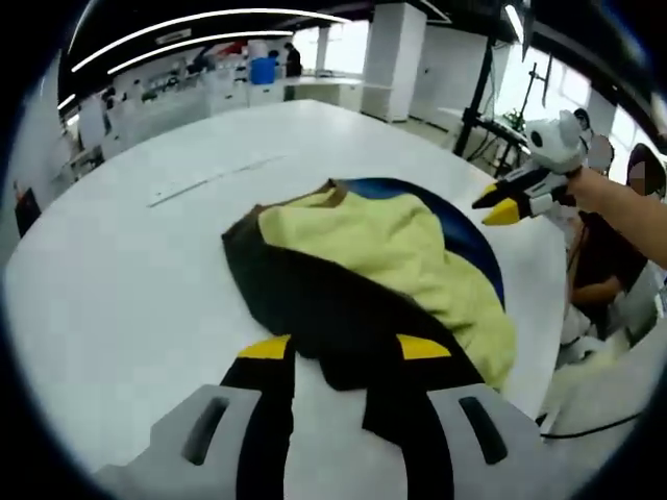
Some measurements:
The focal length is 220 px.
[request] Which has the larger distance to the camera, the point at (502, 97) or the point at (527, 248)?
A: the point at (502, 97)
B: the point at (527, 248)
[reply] A
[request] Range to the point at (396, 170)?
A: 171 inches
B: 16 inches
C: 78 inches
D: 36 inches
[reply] B
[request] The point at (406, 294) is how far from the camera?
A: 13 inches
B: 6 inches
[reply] B
